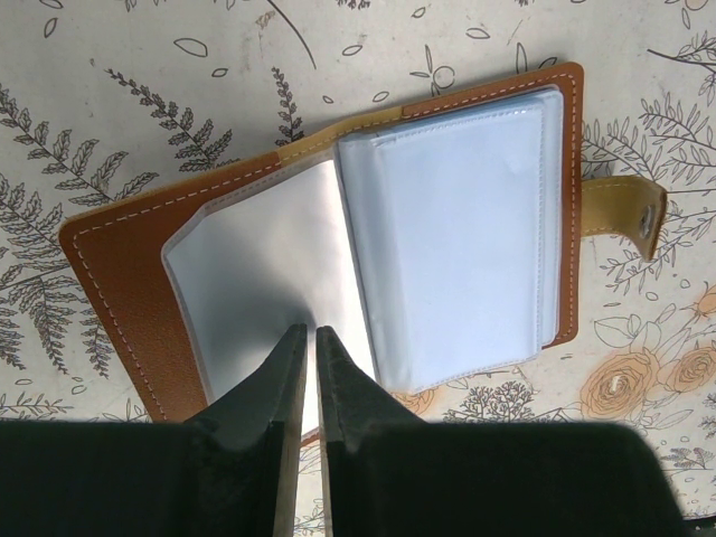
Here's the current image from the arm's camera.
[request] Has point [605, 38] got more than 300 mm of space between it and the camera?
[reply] No.
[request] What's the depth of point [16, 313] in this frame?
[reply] 13.9 cm.
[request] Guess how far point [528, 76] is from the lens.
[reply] 15.1 cm.
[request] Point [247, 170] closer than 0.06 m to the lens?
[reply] No.
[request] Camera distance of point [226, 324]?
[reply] 12.8 cm.
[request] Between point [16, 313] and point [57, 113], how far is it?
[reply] 6.3 cm.
